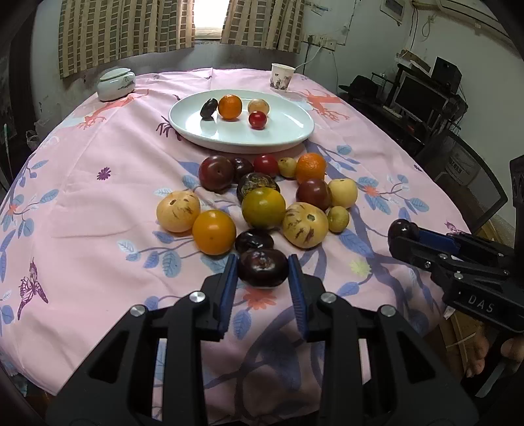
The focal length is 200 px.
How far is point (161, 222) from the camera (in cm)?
16.7
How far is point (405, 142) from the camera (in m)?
0.834
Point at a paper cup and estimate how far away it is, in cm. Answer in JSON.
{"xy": [281, 73], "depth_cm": 48.3}
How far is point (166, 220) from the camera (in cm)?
16.3
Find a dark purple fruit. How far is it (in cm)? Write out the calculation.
Location: (264, 268)
Endpoints: (263, 248), (263, 287)
Size in the image = 287 - 248 = 39 px
True size ~ 2.3 cm
Depth = focal length * true size / size in the image = 200 * 2.3 / 39 = 11.8 cm
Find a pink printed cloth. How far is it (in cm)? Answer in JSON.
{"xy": [95, 246], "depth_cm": 15.1}
